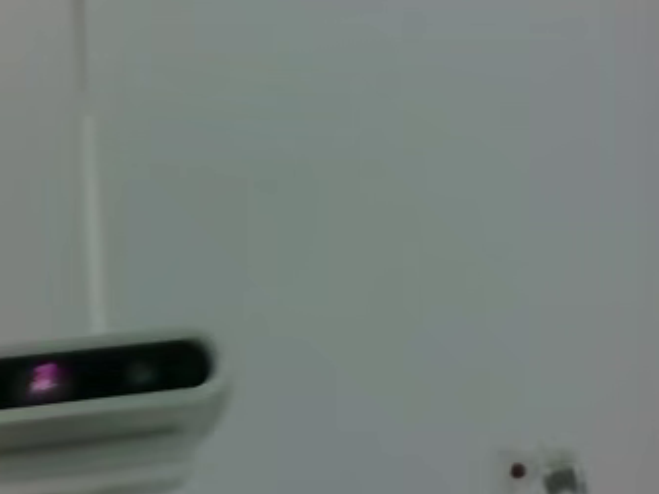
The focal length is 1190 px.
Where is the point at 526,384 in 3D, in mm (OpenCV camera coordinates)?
(111, 78, 678)

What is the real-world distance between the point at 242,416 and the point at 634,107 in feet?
0.967

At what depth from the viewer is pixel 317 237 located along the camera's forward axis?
0.654 metres

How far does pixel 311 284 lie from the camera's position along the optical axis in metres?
0.651

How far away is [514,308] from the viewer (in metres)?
0.680

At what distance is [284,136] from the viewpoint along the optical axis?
65.5 cm

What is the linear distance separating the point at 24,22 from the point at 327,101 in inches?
6.59

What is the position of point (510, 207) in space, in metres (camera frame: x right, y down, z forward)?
(0.103, -0.022, 0.686)

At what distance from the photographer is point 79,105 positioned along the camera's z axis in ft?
2.054

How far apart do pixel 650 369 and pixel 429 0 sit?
0.248m

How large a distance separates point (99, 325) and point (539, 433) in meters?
0.255

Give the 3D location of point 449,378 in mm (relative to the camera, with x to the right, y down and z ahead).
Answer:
(67, 74, 666)

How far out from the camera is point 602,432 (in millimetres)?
687

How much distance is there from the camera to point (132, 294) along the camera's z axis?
2.051 ft

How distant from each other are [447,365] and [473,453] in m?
0.051

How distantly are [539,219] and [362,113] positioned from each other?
12.0 centimetres

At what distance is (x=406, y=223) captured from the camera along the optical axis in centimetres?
66.8

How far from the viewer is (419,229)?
670 millimetres
